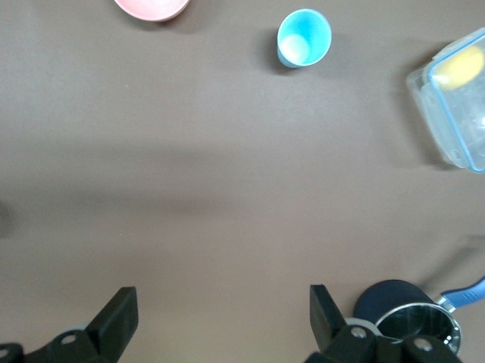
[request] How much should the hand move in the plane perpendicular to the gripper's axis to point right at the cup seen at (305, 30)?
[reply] 4.4 in to the right; 10.5 in up
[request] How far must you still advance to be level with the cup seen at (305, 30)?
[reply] 13.1 in
